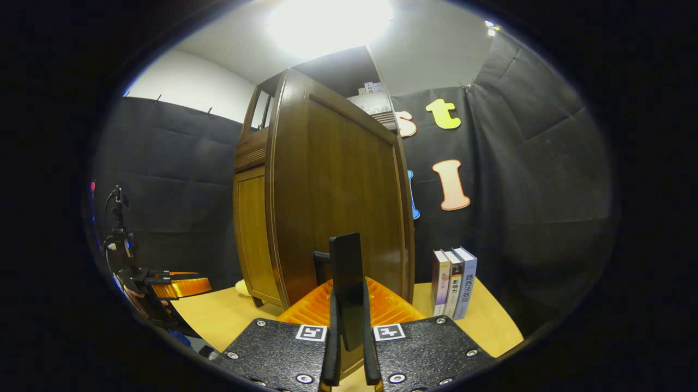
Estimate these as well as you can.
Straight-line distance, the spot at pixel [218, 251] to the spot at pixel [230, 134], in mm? 1152 mm
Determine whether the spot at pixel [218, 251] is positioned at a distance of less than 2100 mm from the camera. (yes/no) yes
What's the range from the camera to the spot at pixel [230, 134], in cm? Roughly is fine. 121 cm
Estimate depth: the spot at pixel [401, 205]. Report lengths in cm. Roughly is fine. 33 cm
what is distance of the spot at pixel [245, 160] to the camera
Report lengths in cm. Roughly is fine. 49 cm
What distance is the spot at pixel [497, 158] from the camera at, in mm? 581 mm
